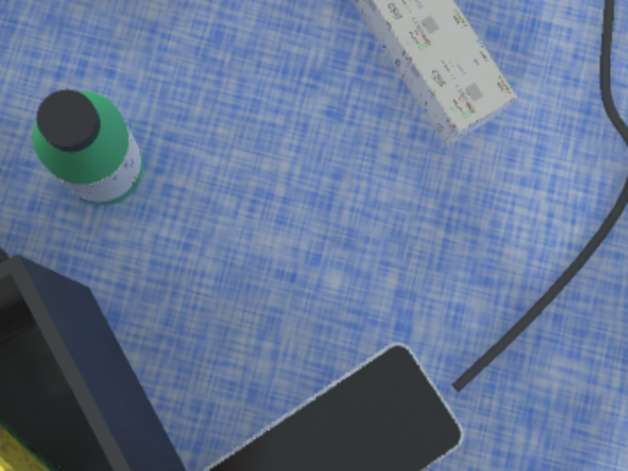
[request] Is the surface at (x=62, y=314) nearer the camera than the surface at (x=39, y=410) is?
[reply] yes
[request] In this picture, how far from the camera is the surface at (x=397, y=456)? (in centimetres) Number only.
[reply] 53.9
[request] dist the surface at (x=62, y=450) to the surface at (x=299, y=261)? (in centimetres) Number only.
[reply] 18.3
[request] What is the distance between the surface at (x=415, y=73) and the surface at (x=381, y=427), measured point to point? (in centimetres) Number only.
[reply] 22.2
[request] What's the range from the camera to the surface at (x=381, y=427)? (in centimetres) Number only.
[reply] 54.0
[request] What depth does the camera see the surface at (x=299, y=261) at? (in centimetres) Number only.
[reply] 56.0
